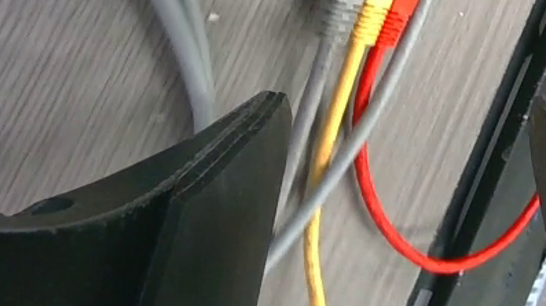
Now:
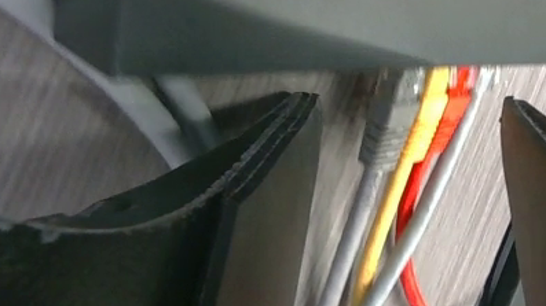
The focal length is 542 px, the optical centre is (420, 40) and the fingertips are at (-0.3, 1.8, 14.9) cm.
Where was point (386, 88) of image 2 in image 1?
out of view
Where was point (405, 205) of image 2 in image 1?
[360, 94]
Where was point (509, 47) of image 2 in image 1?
out of view
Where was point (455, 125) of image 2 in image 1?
[405, 23]
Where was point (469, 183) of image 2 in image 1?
[426, 104]
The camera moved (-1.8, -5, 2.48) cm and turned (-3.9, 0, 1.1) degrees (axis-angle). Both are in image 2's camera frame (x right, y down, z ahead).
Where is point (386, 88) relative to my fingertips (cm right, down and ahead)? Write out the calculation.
Same point in image 1: out of view, so can't triangulate
Depth by eye ≈ 15.2 cm
Right of the camera = (x - centre x) * depth / focal length = (386 - 420) * 15.2 / 542 = -1.0 cm
Down from the camera = (y - centre y) * depth / focal length = (88 - 40) * 15.2 / 542 = 1.3 cm
From the fingertips = (right, down, depth) - fingertips = (-1.0, 1.3, 15.2) - (-0.3, 1.8, 14.9) = (-0.7, -0.5, 0.3) cm
Between the fingers? maybe
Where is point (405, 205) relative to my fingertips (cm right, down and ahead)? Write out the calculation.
Same point in image 1: (360, 94)
Lens distortion: small
Without the rotation = (360, 94) rotated by (3.9, 0, -1.1) degrees = (361, 58)
Disparity in y = 58 - 205 = -147 px
Pixels from centre = 58 - 40 = 18 px
Depth = (focal length * move down - pixels from centre * move ahead) / disparity = (542 * (-5) - 18 * 2.48) / (-147) = (-2710 - 44.64) / (-147) = -2754.64 / (-147) = 18.7 cm
Right of the camera = (x - centre x) * depth / focal length = (405 - 420) * 18.7 / 542 = -0.5 cm
Down from the camera = (y - centre y) * depth / focal length = (205 - 40) * 18.7 / 542 = 5.7 cm
From the fingertips = (right, down, depth) - fingertips = (-0.5, 5.7, 18.7) - (-0.3, 1.8, 14.9) = (-0.2, 3.9, 3.8) cm
Between the fingers? no
